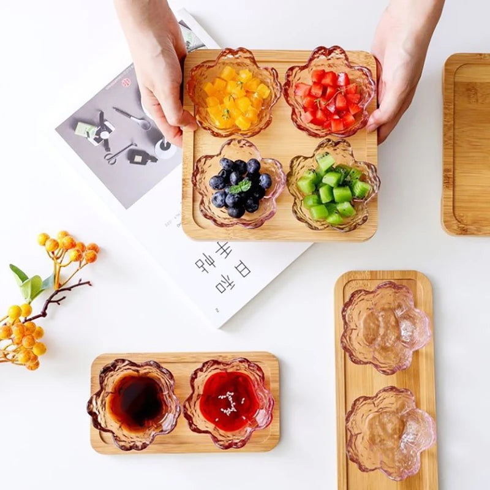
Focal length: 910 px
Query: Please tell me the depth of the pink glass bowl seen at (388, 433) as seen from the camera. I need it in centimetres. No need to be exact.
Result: 91cm
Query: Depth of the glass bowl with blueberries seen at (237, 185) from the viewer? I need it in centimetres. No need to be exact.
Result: 85cm
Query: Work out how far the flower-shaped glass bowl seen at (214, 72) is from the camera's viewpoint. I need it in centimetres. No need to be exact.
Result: 88cm
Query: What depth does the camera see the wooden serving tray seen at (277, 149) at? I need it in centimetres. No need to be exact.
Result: 88cm
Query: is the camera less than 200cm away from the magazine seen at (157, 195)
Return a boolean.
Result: True
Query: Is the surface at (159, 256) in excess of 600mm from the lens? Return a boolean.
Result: True
